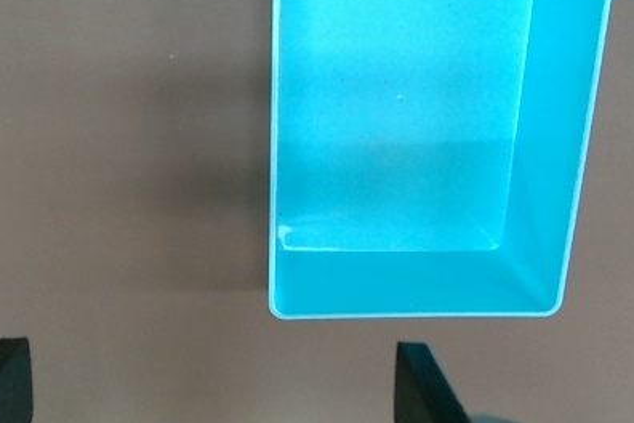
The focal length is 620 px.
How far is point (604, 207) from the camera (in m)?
0.590
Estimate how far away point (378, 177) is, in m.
0.577
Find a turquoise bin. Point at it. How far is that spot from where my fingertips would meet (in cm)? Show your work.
Where the fingertips would meet: at (219, 357), depth ≈ 16.4 cm
Turquoise bin: at (439, 26), depth ≈ 54.0 cm
Ahead = object depth − fingertip depth = 54.0 − 16.4 = 37.6 cm
Right of the fingertips ≈ 16.7 cm
Down from the fingertips ≈ -15.2 cm
Total distance = √(ahead² + right² + down²) = √(37.6² + 16.7² + (-15.2)²) = 43.9 cm
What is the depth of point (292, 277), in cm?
55.0
